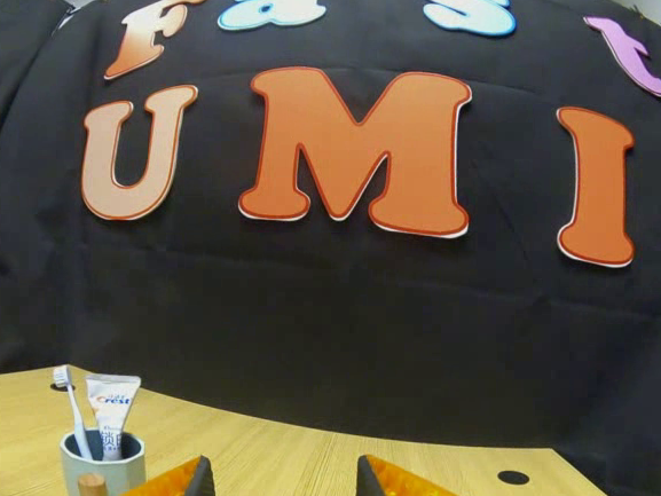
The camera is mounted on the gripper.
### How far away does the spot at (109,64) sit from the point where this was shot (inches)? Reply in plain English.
The camera is separated from the spot at (109,64) by 28.9 in.

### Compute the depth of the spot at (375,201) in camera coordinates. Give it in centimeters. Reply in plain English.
From the viewpoint of this photo, the spot at (375,201) is 56.4 cm away.

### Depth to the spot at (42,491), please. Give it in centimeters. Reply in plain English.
From where the picture was taken, the spot at (42,491) is about 20.8 cm away.

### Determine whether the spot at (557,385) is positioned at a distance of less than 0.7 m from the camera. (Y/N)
Y

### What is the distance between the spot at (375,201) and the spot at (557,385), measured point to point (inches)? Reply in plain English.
The Euclidean distance from the spot at (375,201) to the spot at (557,385) measures 18.0 in.

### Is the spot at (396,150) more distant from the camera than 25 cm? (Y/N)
Y

